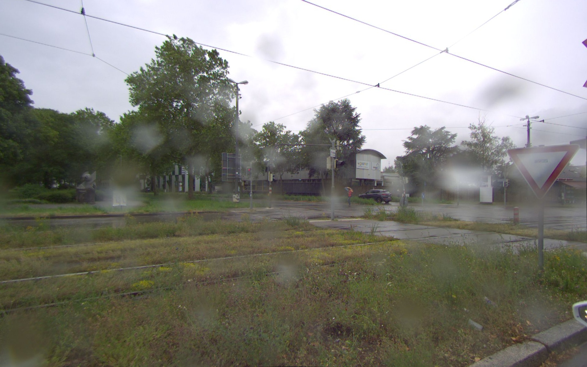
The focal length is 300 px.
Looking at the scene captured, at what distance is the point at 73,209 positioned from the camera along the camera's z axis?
48.3ft

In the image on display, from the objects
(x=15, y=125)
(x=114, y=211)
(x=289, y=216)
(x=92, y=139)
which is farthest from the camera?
(x=92, y=139)

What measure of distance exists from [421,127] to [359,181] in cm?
2716

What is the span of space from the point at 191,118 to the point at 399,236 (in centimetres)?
3115

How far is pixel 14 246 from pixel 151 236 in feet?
9.18

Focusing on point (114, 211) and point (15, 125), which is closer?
point (114, 211)

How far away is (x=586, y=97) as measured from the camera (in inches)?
298

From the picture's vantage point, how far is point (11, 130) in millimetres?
22577

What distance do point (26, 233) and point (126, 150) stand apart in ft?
109

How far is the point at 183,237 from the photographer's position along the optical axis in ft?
27.2

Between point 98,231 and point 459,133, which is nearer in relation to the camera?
point 459,133

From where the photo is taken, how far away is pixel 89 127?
63.7 m

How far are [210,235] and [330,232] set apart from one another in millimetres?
3582

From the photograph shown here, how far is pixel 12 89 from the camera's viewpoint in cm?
2165

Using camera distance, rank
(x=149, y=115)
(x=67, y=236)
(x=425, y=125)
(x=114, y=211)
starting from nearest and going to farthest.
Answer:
1. (x=67, y=236)
2. (x=114, y=211)
3. (x=149, y=115)
4. (x=425, y=125)

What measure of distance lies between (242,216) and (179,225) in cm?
259

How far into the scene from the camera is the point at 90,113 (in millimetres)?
64013

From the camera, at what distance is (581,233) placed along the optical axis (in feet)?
30.7

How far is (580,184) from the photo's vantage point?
4694 centimetres

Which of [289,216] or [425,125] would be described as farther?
[425,125]

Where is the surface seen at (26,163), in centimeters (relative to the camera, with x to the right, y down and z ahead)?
(-3565, -287, 3985)

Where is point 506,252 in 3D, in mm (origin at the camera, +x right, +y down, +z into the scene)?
(4513, 1371, 6440)

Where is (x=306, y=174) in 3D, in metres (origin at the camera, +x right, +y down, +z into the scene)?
(2.47, -2.40, 67.84)
